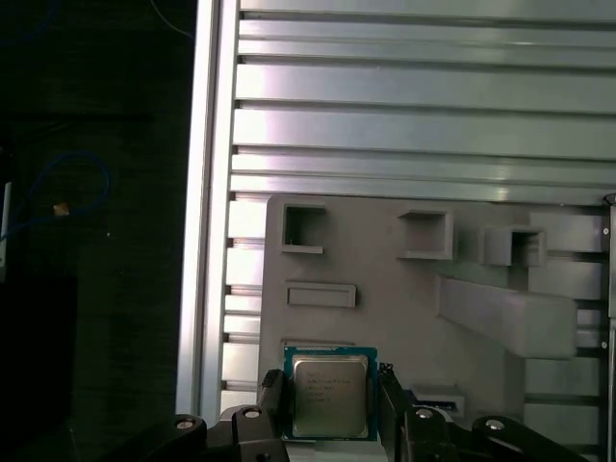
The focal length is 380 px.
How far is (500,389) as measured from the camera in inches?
12.06

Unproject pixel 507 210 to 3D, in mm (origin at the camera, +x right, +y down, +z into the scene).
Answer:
(166, -21, 314)

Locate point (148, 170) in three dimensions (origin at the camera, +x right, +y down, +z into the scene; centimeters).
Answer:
(-50.2, -20.4, 119.3)

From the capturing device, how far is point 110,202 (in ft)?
3.91

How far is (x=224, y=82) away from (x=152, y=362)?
3.467ft

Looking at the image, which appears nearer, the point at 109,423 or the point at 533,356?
the point at 533,356

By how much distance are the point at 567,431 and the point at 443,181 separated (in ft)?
0.75

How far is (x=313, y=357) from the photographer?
150 millimetres

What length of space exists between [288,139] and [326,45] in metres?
0.09

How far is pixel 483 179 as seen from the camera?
1.050 feet

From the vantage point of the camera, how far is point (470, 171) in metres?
0.32

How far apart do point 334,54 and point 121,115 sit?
3.530ft

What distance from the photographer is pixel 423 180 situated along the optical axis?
321 mm

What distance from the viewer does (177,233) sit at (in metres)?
1.18

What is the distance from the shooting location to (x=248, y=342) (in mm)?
320

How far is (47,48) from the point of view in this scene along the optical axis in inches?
48.26

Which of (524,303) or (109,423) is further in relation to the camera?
(109,423)

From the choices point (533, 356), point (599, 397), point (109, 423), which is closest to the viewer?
point (533, 356)

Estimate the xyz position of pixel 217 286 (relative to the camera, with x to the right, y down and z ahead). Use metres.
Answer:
(-0.077, 0.043, 0.320)

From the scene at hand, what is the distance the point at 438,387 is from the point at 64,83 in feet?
4.65

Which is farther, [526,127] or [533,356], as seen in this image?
[526,127]

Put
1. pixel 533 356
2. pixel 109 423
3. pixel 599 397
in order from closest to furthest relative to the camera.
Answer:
1. pixel 533 356
2. pixel 599 397
3. pixel 109 423

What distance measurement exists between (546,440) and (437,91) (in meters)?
0.29
